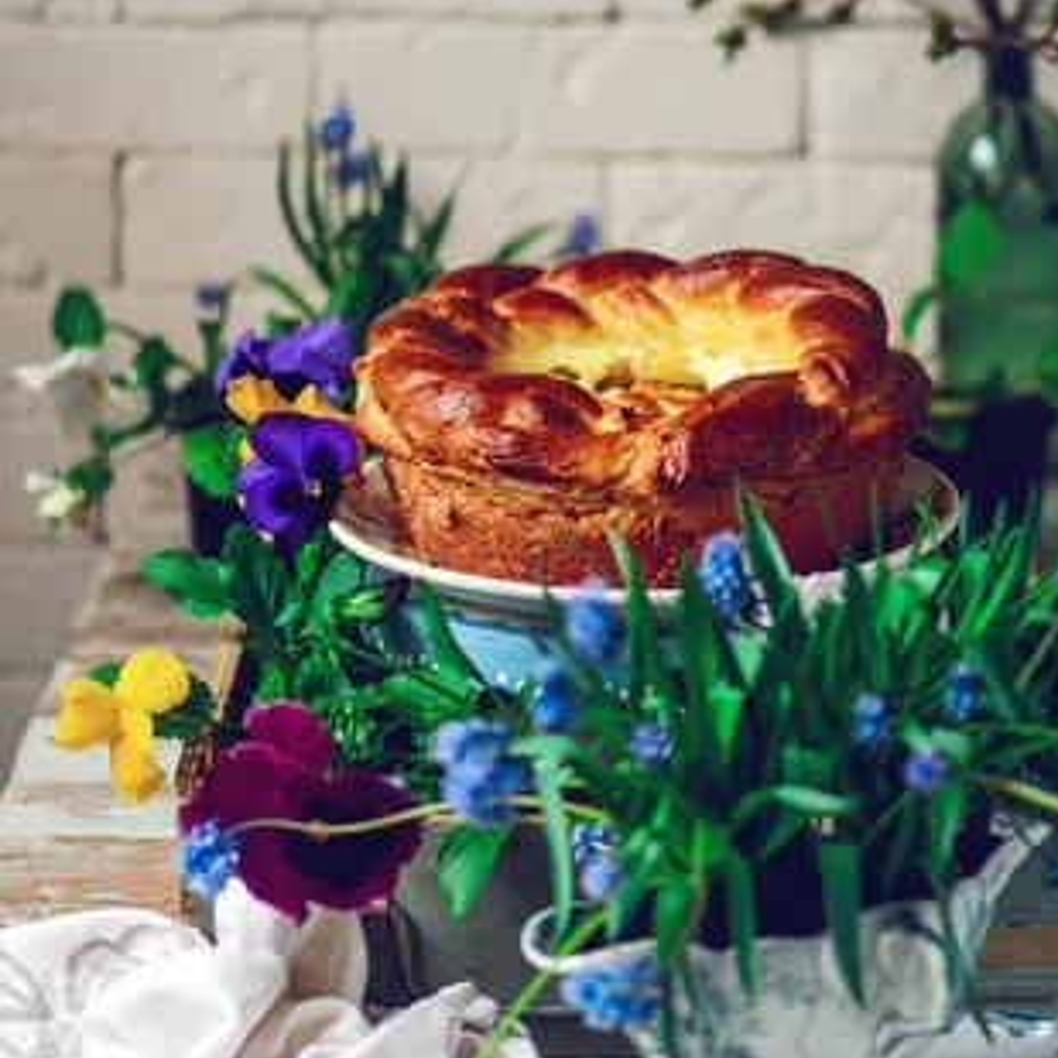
> dist the green glass bottle at 1028,241 to the romanian pasca easter bread at 638,412 in cm?
52 centimetres.
> Could you estimate how far the romanian pasca easter bread is from the camera in cm?
135 centimetres.
> What's the physical length of the white saucer at 529,597 in cm?
21 centimetres.
> The romanian pasca easter bread — real length in cm?
20 centimetres.
> Hey, which is nearer the camera, the green glass bottle or the white saucer at 529,597?
The white saucer.
